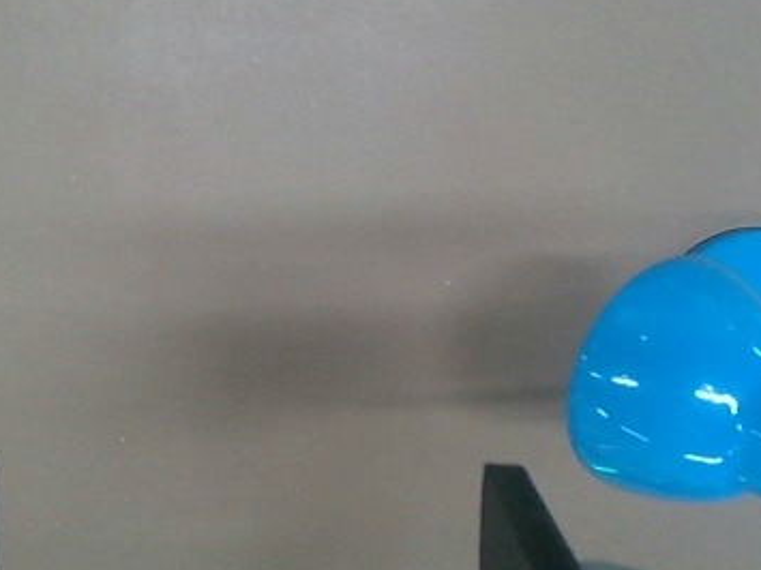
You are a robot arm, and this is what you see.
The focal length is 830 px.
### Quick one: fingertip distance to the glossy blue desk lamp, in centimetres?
25.4

